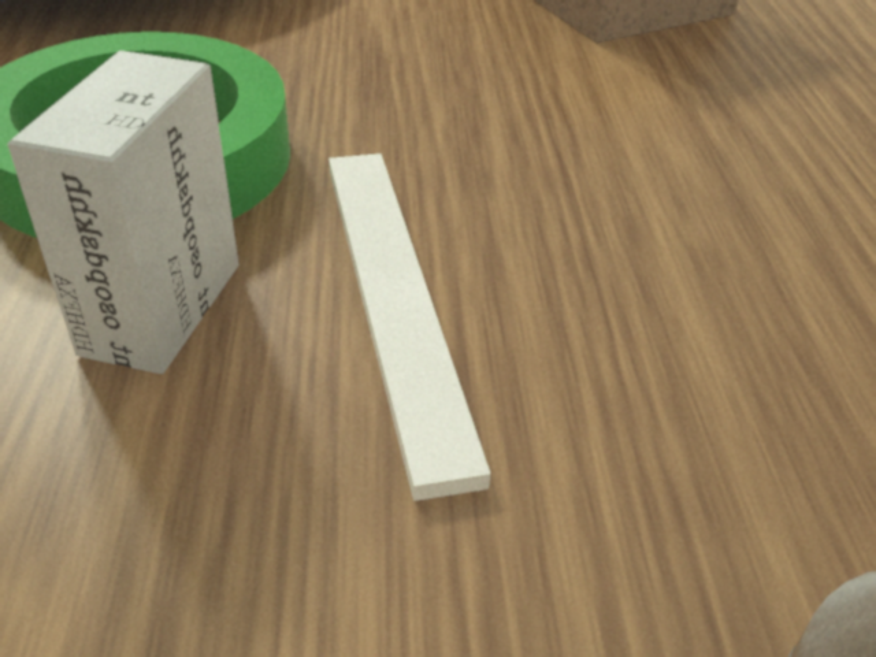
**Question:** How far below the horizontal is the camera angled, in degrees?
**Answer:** 42

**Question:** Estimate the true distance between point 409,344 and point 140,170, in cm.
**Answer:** 8

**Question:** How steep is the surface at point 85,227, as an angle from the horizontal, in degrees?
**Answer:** 90

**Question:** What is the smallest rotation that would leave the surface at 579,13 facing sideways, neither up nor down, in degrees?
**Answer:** 0

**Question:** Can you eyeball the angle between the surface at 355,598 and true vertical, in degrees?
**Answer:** 90

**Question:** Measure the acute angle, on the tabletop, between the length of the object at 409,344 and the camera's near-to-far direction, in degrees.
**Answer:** 15

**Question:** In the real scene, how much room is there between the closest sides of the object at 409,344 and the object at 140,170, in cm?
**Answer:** 4

